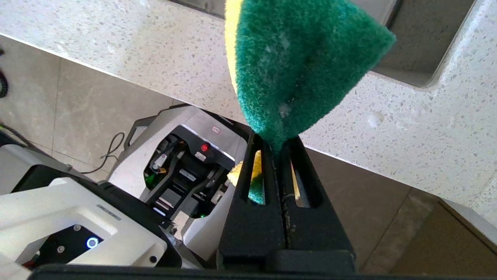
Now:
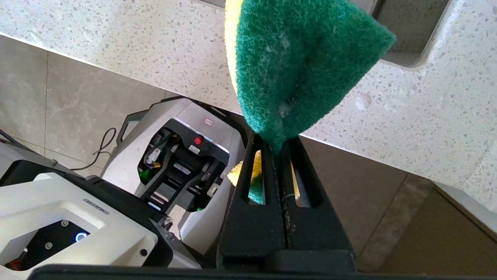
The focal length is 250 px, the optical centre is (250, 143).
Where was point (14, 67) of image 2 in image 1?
[27, 70]
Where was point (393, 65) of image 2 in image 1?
[406, 85]
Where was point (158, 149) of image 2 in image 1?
[165, 155]
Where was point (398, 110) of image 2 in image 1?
[409, 128]
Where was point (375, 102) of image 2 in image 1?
[387, 120]
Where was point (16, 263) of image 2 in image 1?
[28, 265]
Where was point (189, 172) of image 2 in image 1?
[194, 178]
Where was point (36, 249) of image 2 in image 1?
[48, 252]
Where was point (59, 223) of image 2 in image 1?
[72, 227]
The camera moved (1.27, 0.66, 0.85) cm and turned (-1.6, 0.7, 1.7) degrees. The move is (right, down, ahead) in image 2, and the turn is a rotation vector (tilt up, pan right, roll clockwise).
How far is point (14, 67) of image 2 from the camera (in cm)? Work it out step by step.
Match in image 1: (27, 70)
Lens distortion: small
Corrected for the turn = (27, 70) rotated by (1.6, -0.7, -1.7) degrees = (17, 68)
Parallax in x = 17 − 14 = 3 px, too small to triangulate
Depth ≈ 141.0 cm
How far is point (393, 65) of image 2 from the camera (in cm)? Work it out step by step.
Match in image 1: (406, 85)
Lens distortion: small
Corrected for the turn = (406, 85) rotated by (1.6, -0.7, -1.7) degrees = (401, 73)
Parallax in x = 401 − 393 = 8 px, too small to triangulate
Depth ≈ 25.6 cm
